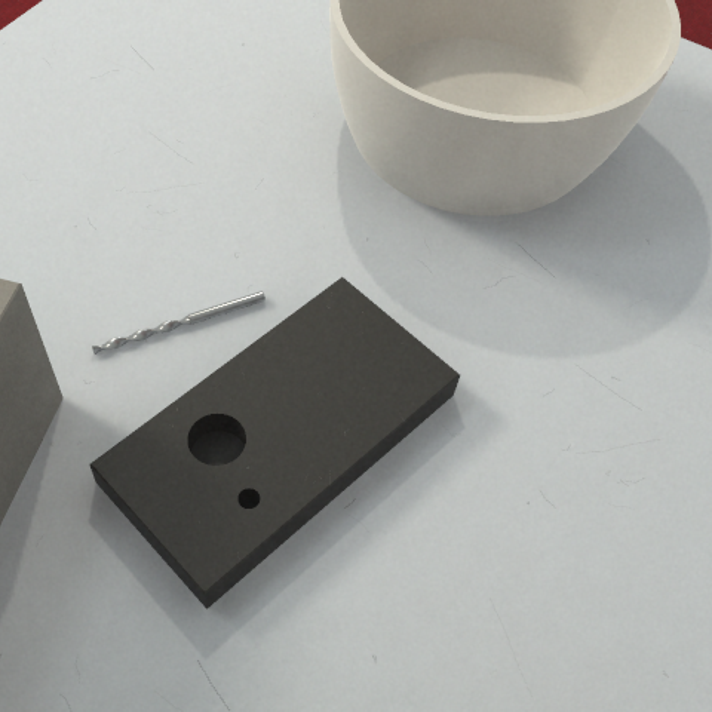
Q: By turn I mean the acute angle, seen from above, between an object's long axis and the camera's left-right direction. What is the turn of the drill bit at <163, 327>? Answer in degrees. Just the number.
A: 25
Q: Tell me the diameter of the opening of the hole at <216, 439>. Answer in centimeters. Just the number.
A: 1.8
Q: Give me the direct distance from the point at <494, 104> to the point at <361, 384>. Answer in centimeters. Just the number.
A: 15.1
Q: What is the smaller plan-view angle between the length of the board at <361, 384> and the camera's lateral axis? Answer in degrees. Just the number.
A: 45
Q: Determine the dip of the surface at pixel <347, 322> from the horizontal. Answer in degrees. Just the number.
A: 0
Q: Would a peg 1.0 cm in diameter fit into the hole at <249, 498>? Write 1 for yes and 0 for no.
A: 0
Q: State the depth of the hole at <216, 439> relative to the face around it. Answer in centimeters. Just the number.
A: 1.1
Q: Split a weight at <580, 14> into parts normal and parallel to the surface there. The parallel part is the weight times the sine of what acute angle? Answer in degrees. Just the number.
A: 78
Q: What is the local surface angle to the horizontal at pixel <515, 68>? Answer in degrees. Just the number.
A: 0
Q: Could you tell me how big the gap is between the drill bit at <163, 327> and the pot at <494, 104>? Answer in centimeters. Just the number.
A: 6.8
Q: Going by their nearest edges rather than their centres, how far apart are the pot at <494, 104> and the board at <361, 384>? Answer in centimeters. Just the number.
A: 4.9
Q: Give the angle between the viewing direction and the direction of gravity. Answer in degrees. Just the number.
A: 34
